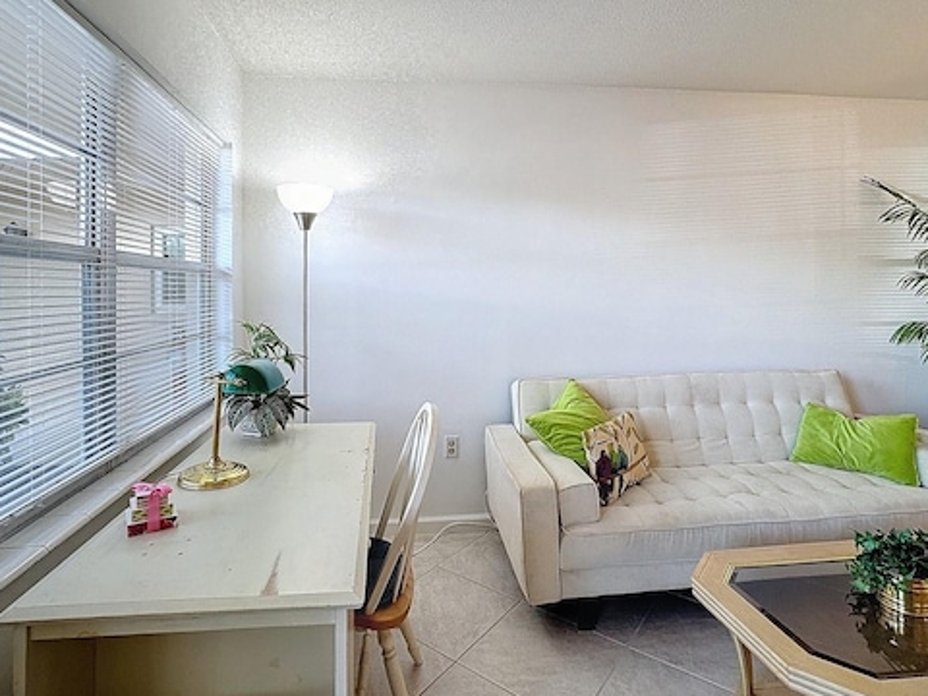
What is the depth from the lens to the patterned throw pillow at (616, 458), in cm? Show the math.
Edge pixels: (593, 426), (618, 499)
Actual span across the view ≈ 32.4 cm
Span in pixels = √((618 − 593)² + (499 − 426)²) = 77 px
Focal length ≈ 540 px
Depth = focal length × actual span / span in pixels = 540 × 32.4 / 77 = 227.2 cm
